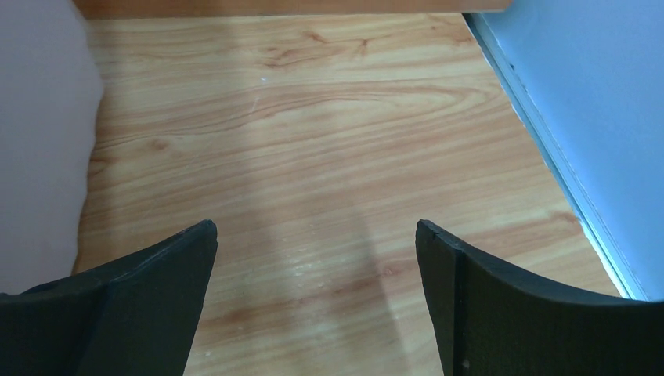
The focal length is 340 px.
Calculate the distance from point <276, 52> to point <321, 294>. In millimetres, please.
175 mm
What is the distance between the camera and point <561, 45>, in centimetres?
29.4 cm
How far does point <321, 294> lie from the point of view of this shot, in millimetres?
189 mm
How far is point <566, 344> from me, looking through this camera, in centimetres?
5.6 cm
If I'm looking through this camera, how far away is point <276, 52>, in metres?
0.250 m
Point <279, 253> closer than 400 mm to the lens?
yes
